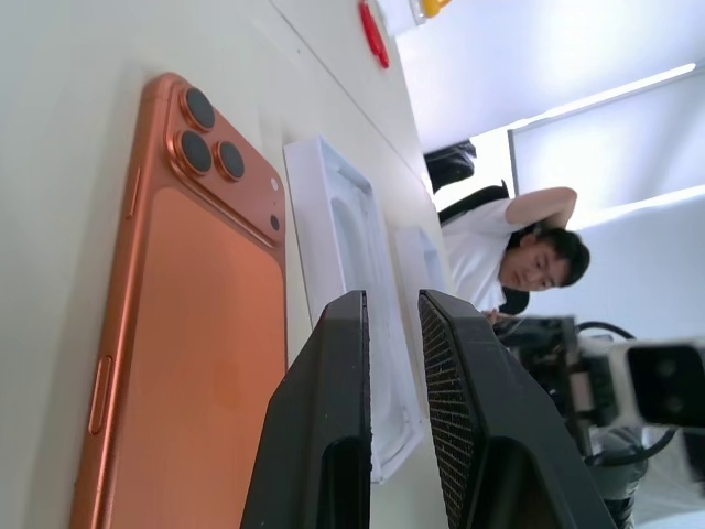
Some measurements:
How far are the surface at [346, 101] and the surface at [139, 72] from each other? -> 27.2cm
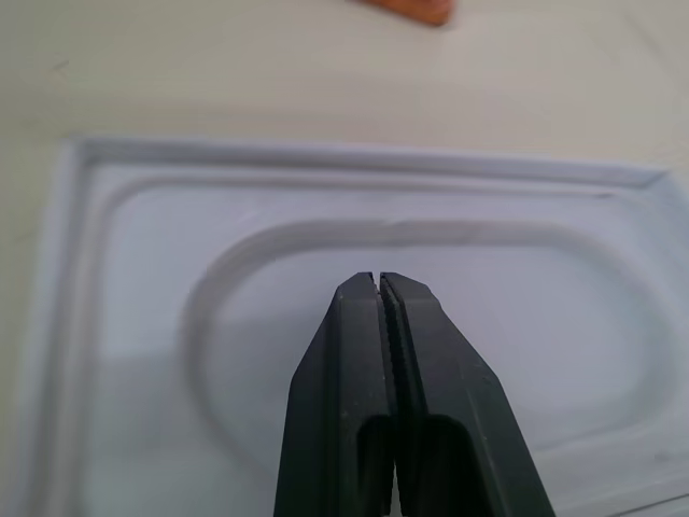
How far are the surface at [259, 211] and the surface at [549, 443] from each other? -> 8.8cm
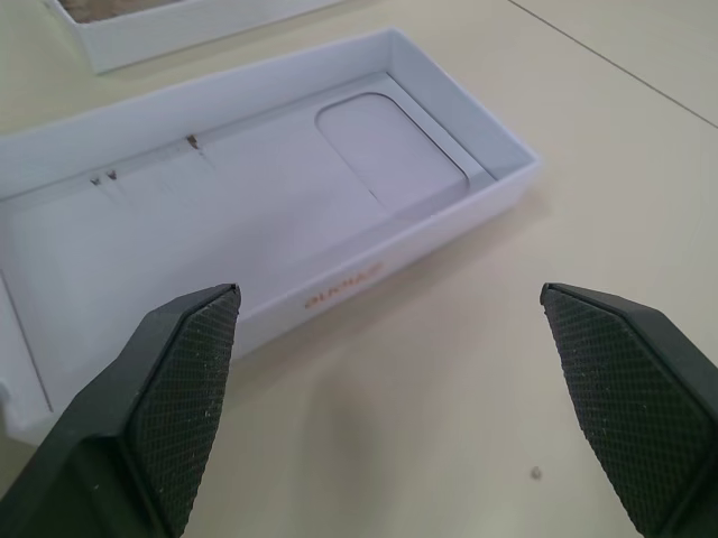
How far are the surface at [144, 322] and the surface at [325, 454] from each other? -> 7.9cm
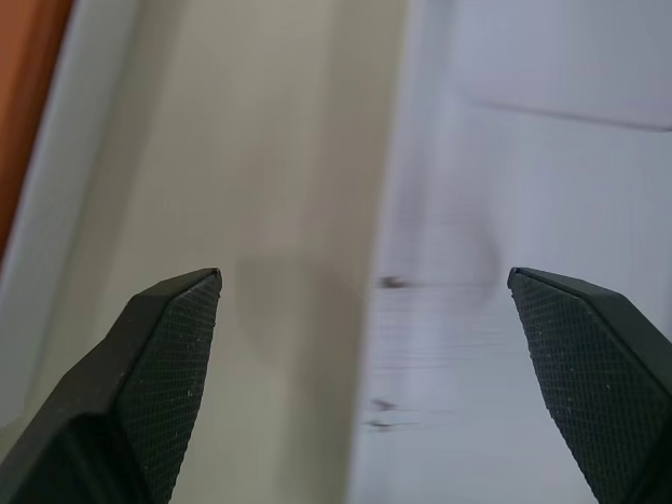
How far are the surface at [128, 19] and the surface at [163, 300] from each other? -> 8.6cm
